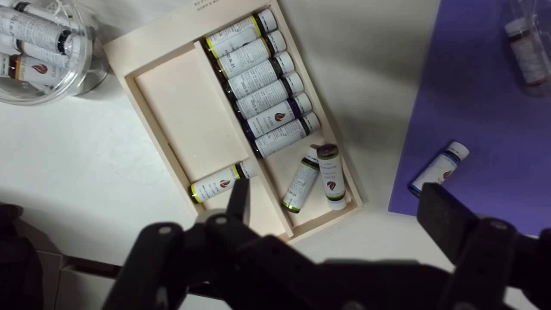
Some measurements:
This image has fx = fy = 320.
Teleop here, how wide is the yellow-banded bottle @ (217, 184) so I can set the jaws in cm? 2.3 cm
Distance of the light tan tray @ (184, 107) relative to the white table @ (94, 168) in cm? 12.7 cm
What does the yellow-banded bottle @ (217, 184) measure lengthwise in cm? 7.4 cm
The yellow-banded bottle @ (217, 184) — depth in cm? 35.5 cm
